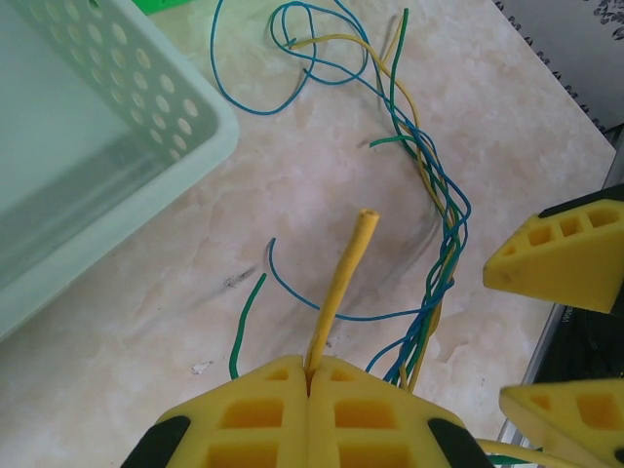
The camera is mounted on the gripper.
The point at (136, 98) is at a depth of 19 cm.
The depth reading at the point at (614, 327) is 30 cm.
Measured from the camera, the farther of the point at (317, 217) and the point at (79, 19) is the point at (317, 217).
